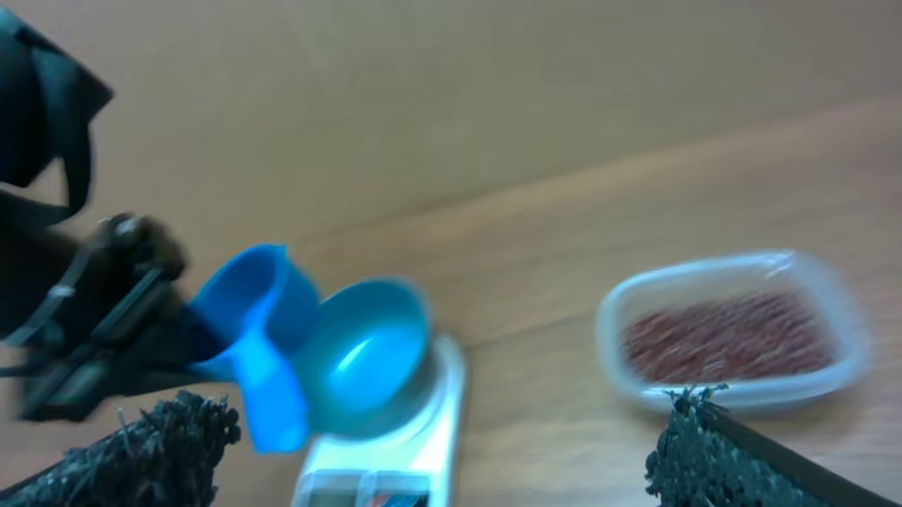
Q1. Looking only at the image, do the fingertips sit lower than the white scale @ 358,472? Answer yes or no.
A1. No

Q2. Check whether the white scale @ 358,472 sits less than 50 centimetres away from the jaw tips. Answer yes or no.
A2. Yes

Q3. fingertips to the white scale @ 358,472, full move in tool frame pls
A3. Left by 8.4 centimetres, down by 29.5 centimetres, forward by 23.0 centimetres

